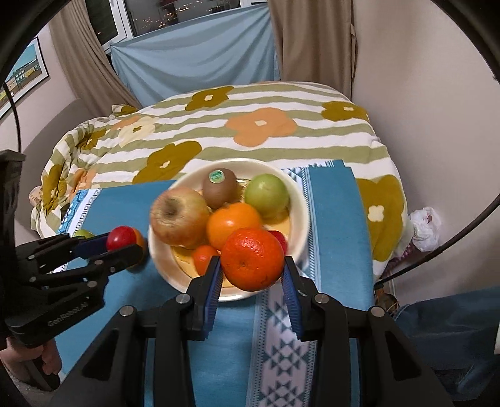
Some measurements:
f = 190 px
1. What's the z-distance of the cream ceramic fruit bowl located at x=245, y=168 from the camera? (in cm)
~27.8 cm.
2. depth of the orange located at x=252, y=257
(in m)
~0.103 m.
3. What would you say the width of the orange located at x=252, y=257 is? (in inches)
~1.5 in.
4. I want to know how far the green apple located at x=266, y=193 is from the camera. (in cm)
~21.4 cm.
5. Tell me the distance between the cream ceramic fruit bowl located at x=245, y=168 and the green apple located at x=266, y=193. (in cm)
~8.2 cm.
